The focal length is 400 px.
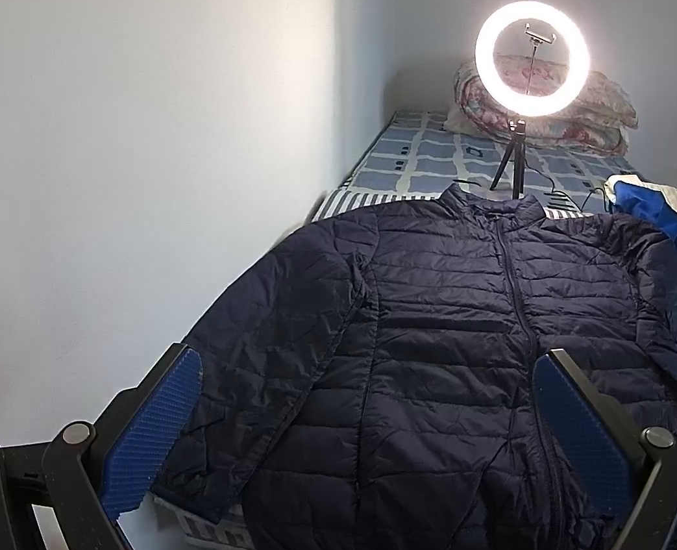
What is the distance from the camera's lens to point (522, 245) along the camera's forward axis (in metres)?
0.68

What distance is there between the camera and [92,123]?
27.3 cm

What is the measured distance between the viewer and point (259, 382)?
0.45 meters

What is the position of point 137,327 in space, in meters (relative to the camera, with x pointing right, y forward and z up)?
(-0.210, 0.382, -0.058)

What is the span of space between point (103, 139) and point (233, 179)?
245 mm

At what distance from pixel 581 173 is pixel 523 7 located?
2.095 ft

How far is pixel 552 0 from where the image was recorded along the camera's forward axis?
1.29 meters

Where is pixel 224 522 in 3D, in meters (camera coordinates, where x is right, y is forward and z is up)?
(-0.117, 0.337, -0.251)

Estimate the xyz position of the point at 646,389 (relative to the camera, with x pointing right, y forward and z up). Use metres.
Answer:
(0.380, 0.378, -0.156)

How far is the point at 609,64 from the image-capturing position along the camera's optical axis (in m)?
1.38

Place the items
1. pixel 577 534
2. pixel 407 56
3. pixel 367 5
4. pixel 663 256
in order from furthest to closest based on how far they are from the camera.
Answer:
pixel 407 56
pixel 367 5
pixel 663 256
pixel 577 534

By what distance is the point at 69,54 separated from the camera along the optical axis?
223 millimetres

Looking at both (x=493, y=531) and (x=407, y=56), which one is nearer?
(x=493, y=531)

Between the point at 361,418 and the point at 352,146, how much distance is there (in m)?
0.86

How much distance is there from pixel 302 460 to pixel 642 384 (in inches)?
16.46

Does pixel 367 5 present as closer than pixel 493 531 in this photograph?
No

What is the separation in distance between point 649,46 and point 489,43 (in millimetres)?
1388

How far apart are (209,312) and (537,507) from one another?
0.44 m

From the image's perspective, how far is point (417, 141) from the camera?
1.34 metres

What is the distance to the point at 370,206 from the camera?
0.81m

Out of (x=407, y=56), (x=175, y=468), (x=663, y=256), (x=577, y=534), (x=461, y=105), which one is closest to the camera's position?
(x=577, y=534)

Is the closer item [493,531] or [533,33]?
[493,531]

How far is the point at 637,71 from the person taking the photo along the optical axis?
4.377 feet
